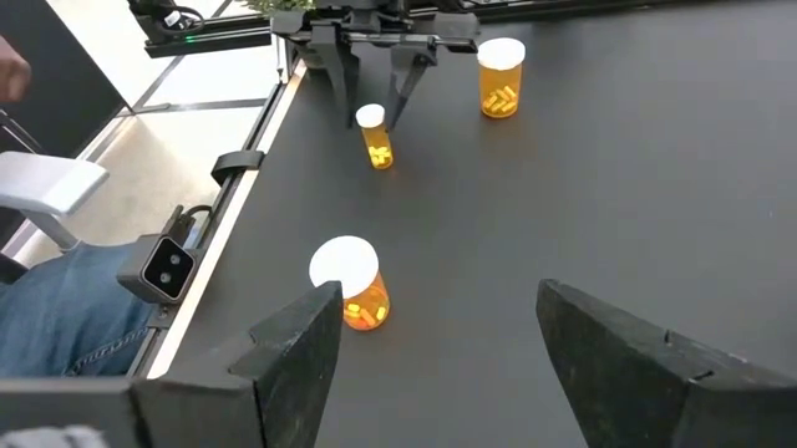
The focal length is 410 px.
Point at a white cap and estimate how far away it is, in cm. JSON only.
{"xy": [344, 261], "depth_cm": 26.7}
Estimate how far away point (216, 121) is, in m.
2.02
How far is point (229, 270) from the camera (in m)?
0.36
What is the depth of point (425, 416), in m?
0.26
